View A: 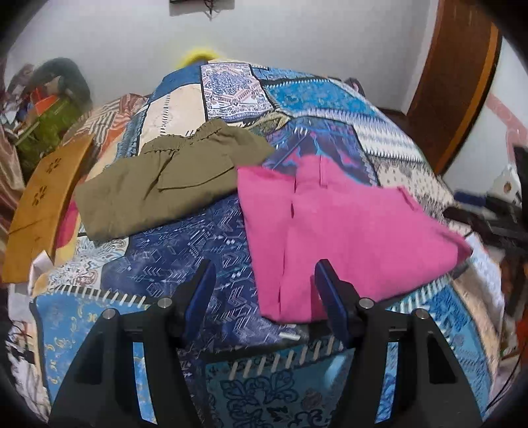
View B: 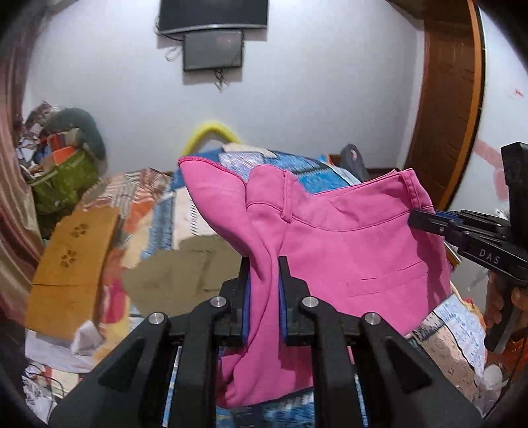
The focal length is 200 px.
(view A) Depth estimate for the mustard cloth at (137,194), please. Estimated at 25.1 centimetres.
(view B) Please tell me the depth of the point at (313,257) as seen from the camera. The camera is 13.1 centimetres from the point at (313,257).
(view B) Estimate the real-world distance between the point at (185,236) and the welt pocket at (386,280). Roughly 46.0 centimetres.
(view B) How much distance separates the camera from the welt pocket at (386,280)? It's about 14.6 centimetres away.
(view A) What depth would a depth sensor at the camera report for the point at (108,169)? About 29.0 centimetres from the camera.
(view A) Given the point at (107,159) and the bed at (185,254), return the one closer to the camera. The bed at (185,254) is closest.
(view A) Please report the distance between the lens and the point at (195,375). 11.4 centimetres from the camera.
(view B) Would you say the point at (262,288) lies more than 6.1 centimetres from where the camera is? Yes
